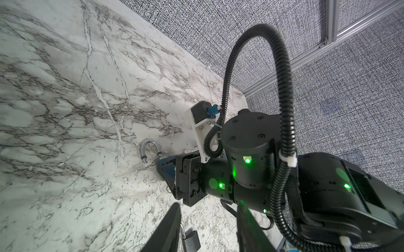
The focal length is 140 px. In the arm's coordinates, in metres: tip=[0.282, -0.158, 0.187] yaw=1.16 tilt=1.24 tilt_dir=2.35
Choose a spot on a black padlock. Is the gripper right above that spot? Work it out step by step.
Black padlock: at (192, 240)
Where the gripper would land: (207, 210)
Offset right in the image: about 0.148 m (measured in the arm's xy plane; from this camera angle, the point appears left of the landing spot)
Offset up in the image: about -0.020 m
Image right, in the arm's axes = (cos(yaw), sin(yaw)) = (cos(1.16), sin(1.16)) = (0.399, 0.917)
Image up, in the arm's axes = (-sin(yaw), cos(yaw)) = (-0.917, 0.399)
Move = offset right * image right + offset up * image up = 0.148 * (0.399, 0.917) + (-0.020) * (-0.917, 0.399) = (0.077, 0.128) m
Goal = tip + move = (0.282, -0.158) + (0.077, 0.128) = (0.359, -0.030) m
Length of the move = sqrt(0.077^2 + 0.128^2) = 0.149 m
Lined up (within 0.02 m)? 0.149 >= 0.02, so no
